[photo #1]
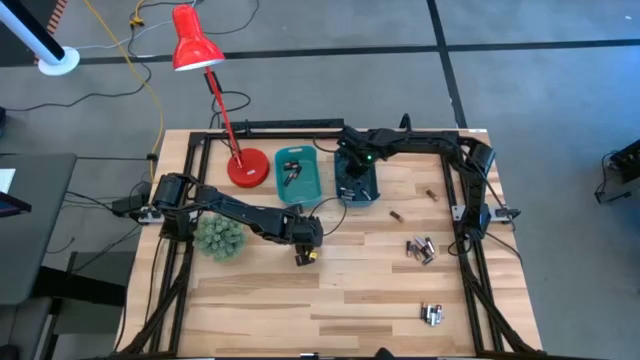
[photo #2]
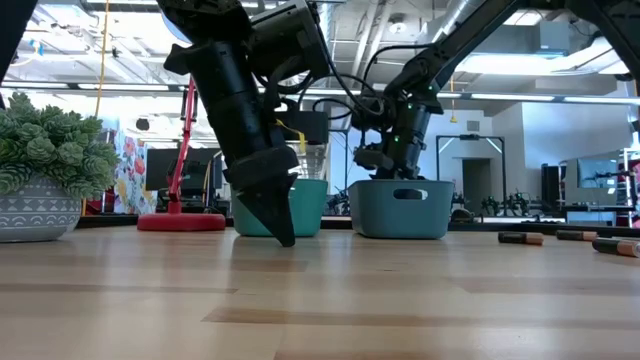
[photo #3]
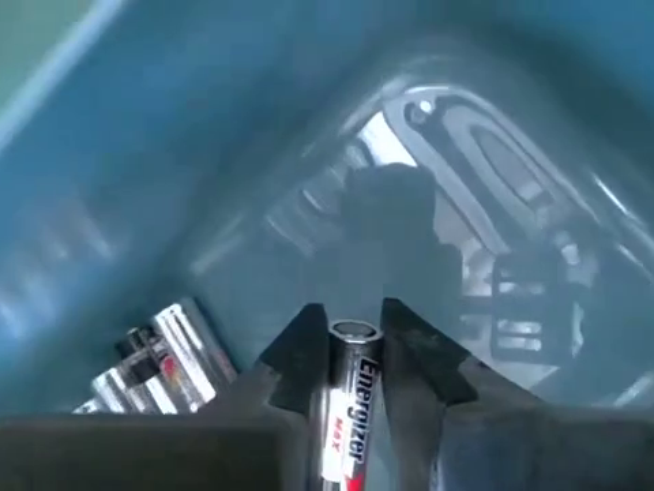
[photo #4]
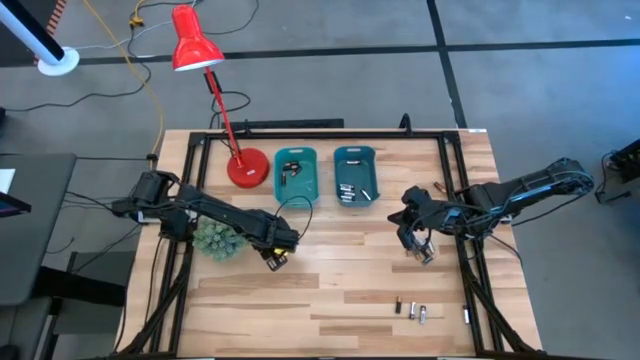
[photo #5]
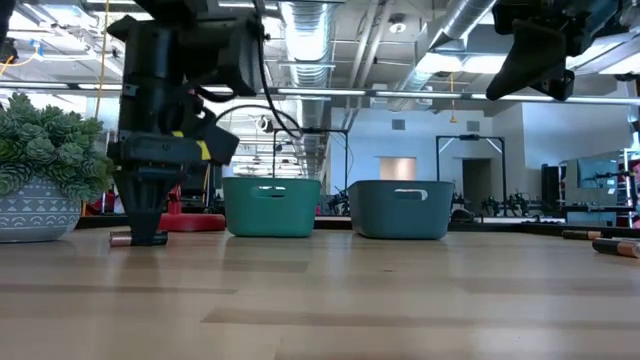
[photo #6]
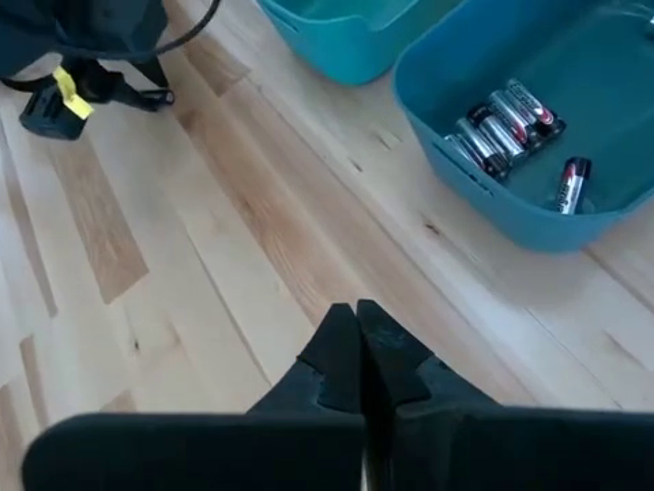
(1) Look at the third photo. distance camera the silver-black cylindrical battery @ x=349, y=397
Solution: Looks like 3.5 inches.
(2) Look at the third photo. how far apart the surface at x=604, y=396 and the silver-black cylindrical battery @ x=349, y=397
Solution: About 3.2 inches, straight-line.
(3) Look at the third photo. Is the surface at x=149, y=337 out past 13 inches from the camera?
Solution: No
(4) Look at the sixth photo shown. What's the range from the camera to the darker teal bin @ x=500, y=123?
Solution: It's about 11.7 inches away.
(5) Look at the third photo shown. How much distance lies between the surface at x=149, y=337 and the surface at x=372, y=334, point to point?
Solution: I'd say 3.0 inches.
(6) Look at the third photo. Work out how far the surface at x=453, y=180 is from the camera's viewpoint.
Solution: Approximately 4.8 inches.
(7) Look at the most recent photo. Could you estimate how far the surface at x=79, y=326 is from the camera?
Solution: Roughly 13.7 inches.
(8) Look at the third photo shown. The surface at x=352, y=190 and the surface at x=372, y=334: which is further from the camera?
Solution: It's the surface at x=352, y=190.
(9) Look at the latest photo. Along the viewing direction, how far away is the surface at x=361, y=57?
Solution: It's 12.7 inches away.
